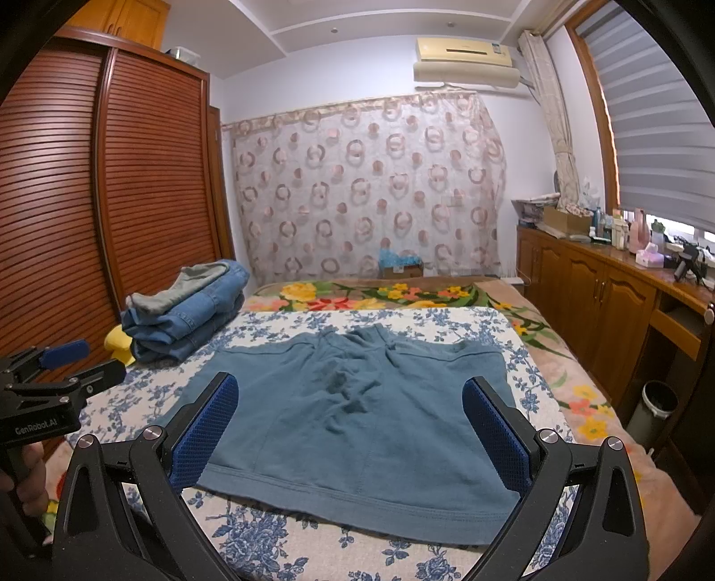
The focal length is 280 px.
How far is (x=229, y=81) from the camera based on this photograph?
187.6 cm

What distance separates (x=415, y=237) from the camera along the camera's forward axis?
2.13 metres

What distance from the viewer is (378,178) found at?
202.9cm

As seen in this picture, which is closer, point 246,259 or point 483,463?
point 483,463

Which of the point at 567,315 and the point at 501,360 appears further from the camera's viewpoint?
the point at 567,315

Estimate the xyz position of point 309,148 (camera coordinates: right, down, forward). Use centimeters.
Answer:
(-32.9, -121.7, 201.4)

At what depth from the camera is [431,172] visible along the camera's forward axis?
1937 mm

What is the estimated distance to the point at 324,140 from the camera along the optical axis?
1976 millimetres

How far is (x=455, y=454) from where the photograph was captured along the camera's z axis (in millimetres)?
203

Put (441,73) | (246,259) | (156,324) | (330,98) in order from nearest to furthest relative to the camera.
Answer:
(156,324)
(441,73)
(330,98)
(246,259)

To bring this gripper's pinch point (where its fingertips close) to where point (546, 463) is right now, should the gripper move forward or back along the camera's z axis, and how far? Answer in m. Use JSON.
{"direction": "back", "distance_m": 0.081}

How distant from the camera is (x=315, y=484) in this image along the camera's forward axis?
0.631 feet

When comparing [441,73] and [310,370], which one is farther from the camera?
[441,73]

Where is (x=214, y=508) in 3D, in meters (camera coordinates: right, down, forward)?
(-0.119, 0.185, 0.165)

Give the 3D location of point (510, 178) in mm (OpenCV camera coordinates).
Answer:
(1311, -963, 1824)

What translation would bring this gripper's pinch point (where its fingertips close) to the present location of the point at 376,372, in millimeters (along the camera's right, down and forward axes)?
(32, 59, 209)

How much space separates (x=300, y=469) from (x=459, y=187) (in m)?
2.18

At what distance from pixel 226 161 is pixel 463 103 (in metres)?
2.10

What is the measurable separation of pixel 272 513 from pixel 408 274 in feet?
6.30

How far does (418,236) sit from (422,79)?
52.13 inches

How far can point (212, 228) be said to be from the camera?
133.4 cm

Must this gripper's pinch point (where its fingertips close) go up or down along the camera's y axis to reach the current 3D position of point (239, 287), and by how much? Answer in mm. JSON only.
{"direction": "up", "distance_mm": 56}

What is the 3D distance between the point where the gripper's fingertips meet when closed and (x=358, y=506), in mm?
133

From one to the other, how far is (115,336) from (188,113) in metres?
1.16

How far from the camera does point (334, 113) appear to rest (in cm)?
188.3

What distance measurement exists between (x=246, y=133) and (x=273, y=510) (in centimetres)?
260.8

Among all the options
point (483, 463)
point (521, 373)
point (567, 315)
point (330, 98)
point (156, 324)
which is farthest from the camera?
point (330, 98)
